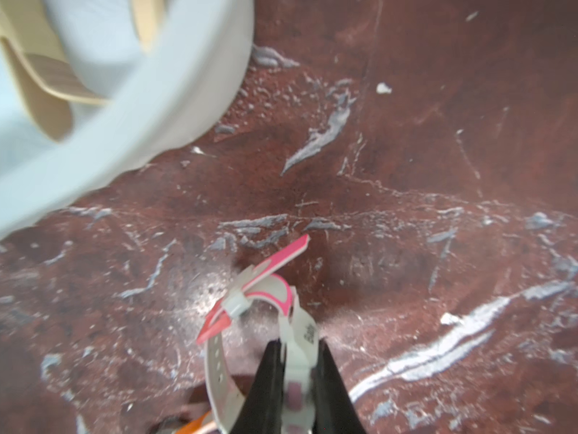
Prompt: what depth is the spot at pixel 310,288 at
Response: 11.1 centimeters

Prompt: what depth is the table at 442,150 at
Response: 9.6 centimeters

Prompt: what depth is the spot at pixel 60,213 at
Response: 10.4 centimeters

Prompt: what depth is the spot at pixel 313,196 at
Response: 10.1 centimeters

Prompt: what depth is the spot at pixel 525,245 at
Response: 10.5 centimeters

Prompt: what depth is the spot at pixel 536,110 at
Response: 9.2 centimeters

